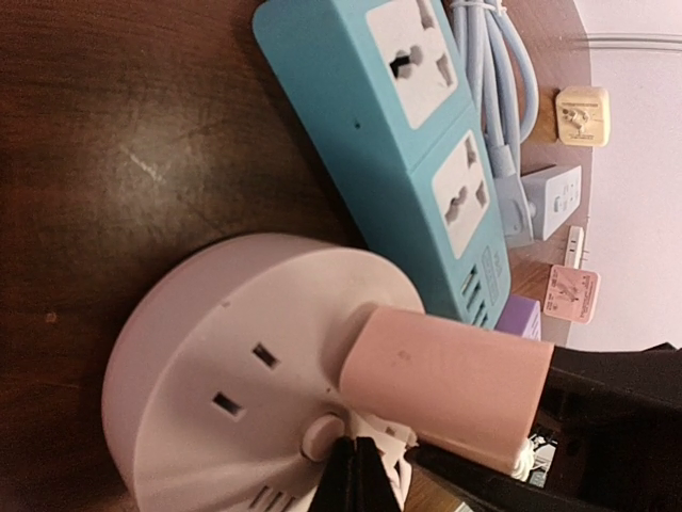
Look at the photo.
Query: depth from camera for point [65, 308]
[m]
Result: 0.062 m.
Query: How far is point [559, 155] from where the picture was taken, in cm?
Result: 34.6 cm.
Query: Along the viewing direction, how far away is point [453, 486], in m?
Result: 0.070 m.
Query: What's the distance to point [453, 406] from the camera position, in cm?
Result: 6.4 cm.
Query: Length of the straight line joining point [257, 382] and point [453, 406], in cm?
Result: 3.9 cm.
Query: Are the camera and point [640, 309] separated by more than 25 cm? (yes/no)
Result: Yes.
